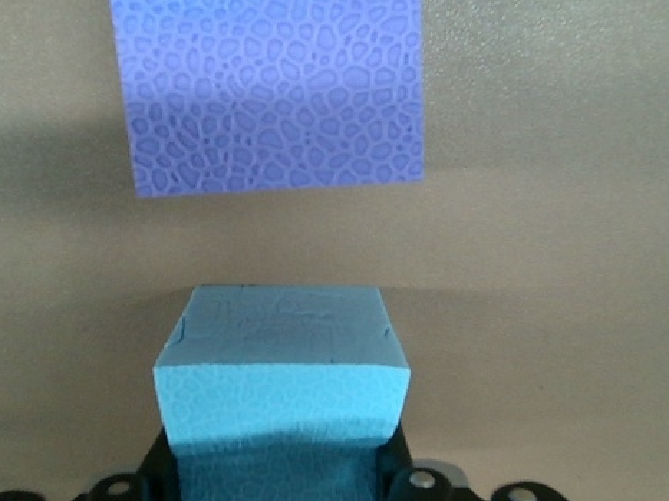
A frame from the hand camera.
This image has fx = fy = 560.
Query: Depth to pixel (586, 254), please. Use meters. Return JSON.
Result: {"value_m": 0.182}
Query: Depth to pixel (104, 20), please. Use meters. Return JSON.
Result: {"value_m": 0.155}
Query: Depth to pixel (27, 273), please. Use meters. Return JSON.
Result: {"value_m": 0.174}
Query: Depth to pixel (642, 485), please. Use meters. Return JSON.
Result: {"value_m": 0.208}
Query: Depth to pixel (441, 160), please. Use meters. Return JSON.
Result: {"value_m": 0.171}
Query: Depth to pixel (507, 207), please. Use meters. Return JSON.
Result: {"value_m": 0.177}
